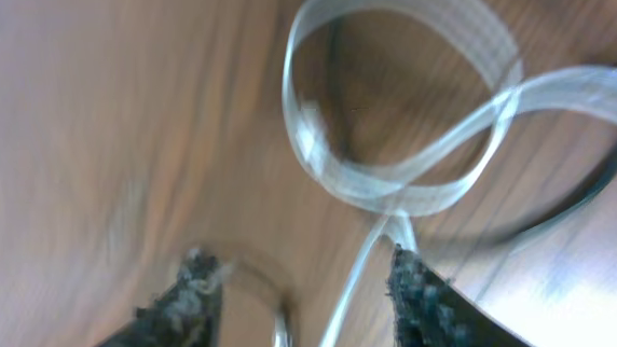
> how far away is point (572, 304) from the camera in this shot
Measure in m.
0.158
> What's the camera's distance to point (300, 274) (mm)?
207
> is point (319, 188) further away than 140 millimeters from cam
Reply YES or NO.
YES
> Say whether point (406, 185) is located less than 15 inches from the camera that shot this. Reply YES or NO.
YES
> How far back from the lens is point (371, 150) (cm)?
18.4
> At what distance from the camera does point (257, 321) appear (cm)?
22.1
